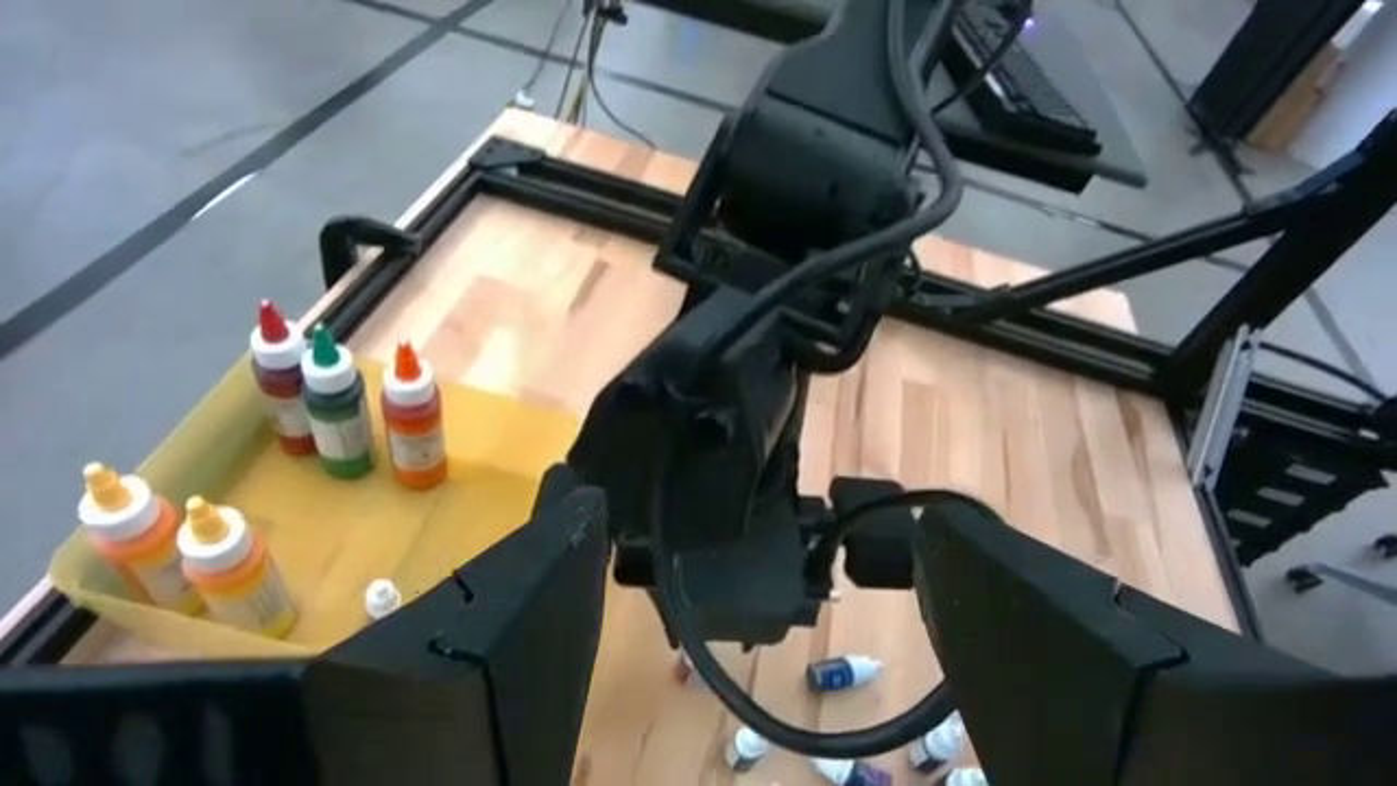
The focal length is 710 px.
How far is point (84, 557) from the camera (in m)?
0.328
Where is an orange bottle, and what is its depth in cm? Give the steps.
Pixel: (409, 383)
Opposite edges: (386, 418), (440, 413)
Apparent size = √((440 - 386)² + (418 - 413)²) = 54 px
Actual size ≈ 3.1 cm
Depth = focal length · actual size / apparent size = 710 · 3.1 / 54 = 40.8 cm
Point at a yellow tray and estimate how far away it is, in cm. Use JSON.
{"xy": [361, 531], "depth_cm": 44.5}
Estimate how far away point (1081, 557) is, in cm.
55.2
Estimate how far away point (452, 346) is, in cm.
56.8
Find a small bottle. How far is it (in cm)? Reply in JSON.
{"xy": [127, 516], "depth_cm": 31.8}
